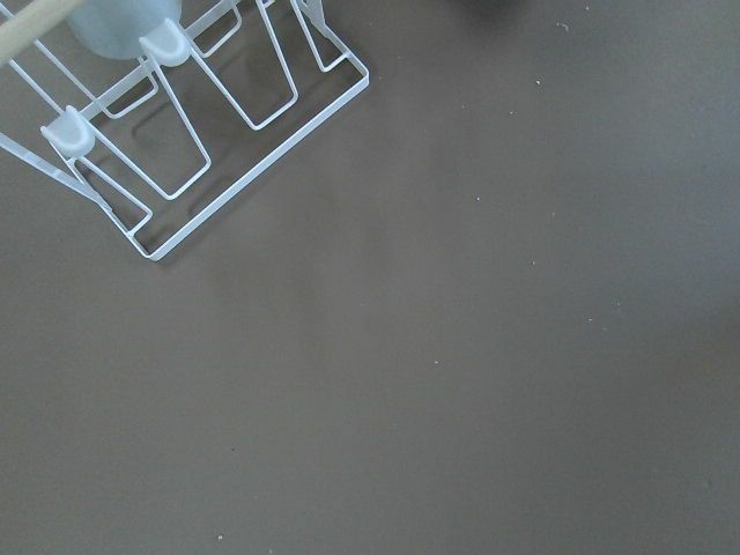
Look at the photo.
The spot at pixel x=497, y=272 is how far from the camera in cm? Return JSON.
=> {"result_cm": 41.6}
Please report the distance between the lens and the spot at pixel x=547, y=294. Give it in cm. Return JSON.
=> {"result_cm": 41.3}
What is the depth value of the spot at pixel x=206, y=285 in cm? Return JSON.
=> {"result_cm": 41.7}
